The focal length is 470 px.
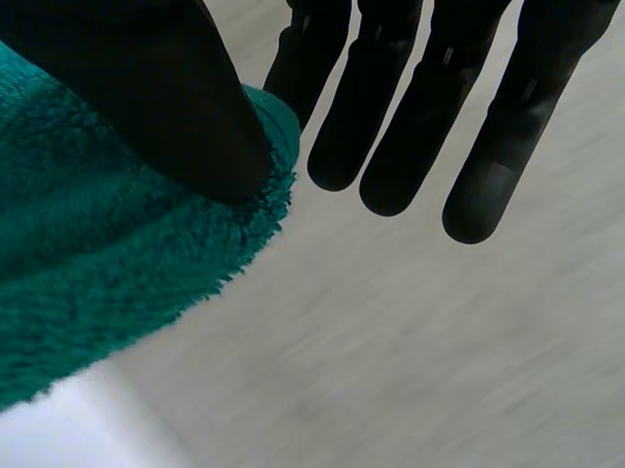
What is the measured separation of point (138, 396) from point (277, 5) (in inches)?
18.86

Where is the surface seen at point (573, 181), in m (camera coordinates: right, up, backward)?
(0.296, 0.059, -0.512)

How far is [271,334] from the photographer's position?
0.523m

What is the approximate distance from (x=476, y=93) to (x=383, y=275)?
0.773 ft

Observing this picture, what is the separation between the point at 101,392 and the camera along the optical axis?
530 mm

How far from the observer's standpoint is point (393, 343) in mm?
514

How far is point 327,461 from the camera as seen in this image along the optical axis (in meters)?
0.512

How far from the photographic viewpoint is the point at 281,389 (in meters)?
0.519

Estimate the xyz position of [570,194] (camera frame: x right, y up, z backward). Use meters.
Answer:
(0.292, 0.045, -0.512)

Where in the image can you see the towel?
(61,268)

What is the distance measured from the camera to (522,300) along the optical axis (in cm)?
50.9

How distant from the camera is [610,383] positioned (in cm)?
49.8

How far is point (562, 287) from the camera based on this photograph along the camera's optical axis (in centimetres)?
50.7

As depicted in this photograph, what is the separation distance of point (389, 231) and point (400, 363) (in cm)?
14.8

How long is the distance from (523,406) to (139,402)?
1.400ft
